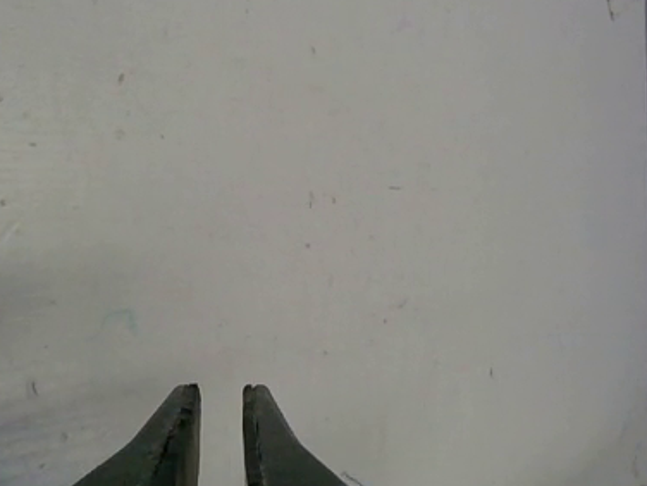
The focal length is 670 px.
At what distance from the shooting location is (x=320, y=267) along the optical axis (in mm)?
298

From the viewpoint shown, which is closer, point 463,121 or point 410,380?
point 410,380

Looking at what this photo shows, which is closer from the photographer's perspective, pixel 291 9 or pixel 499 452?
pixel 291 9

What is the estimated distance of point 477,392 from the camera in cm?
40.0

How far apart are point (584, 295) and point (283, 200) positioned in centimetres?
32.6

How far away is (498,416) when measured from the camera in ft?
1.369

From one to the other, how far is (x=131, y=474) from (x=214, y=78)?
0.631 feet

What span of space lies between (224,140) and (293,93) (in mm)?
46

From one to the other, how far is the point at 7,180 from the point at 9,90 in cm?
2.7

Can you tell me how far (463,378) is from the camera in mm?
388

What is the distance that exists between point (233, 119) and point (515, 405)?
0.279 meters

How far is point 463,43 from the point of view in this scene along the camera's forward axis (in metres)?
0.397

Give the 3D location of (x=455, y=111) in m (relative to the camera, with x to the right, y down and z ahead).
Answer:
(0.073, -0.073, 0.388)

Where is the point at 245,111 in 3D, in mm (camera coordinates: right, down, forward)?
(-31, -52, 268)

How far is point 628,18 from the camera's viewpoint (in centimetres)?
60.6

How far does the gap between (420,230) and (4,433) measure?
23.2cm

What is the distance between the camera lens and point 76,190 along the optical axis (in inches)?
8.30

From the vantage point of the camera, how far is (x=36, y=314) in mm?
198

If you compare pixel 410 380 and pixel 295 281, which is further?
pixel 410 380

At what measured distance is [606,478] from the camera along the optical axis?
55.5cm

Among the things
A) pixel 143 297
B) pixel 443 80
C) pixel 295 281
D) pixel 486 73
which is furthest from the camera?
pixel 486 73

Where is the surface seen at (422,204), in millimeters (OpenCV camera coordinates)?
(51, -20, 360)

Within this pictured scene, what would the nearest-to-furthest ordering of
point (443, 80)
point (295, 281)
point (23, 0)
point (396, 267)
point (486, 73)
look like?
point (23, 0), point (295, 281), point (396, 267), point (443, 80), point (486, 73)
